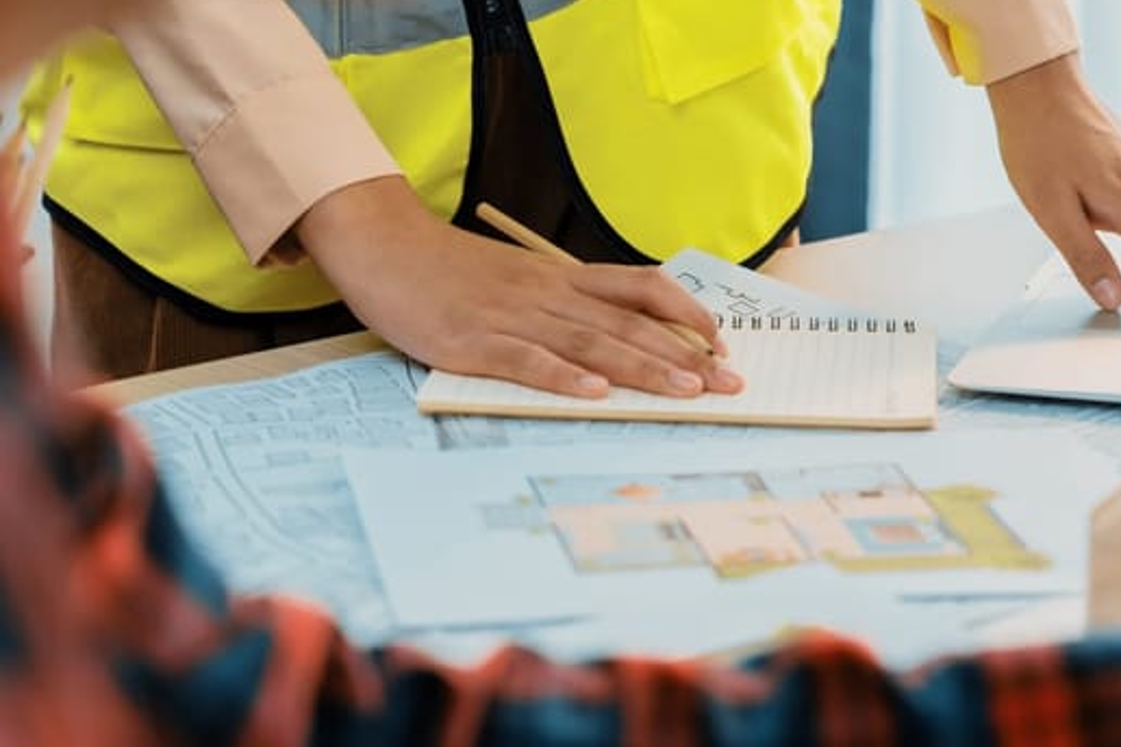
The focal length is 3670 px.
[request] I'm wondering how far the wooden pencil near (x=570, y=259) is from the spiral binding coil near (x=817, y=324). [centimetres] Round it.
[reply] roughly 10 cm
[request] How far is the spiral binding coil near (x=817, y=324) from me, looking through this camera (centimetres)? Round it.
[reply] About 150 cm.
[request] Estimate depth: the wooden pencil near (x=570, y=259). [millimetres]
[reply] It's 1486 mm away.
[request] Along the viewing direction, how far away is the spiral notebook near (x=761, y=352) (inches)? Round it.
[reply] Close to 58 in.
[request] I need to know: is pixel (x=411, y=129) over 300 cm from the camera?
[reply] No.
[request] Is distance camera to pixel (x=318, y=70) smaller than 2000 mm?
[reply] Yes.
